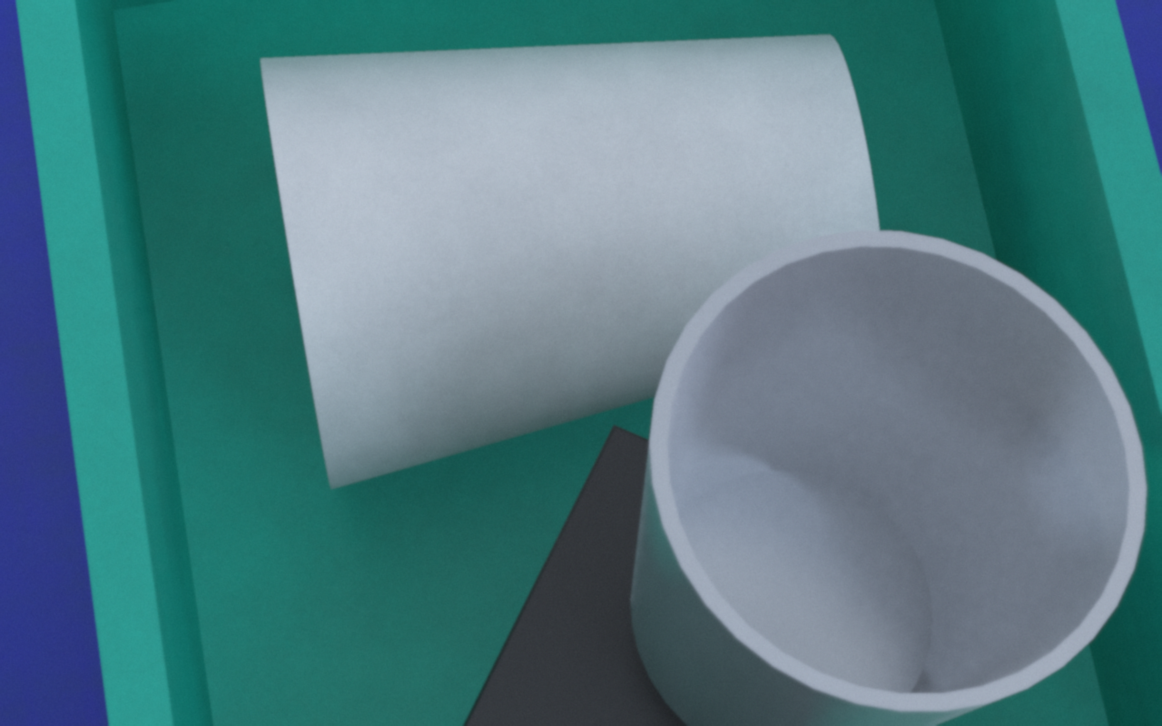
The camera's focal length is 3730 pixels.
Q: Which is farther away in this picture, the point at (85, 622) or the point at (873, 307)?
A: the point at (85, 622)
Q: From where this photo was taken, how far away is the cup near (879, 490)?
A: approx. 70.5 centimeters
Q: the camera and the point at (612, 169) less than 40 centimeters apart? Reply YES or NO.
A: NO
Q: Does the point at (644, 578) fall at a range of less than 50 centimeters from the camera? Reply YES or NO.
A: NO
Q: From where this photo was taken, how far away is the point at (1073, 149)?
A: approx. 69.5 centimeters
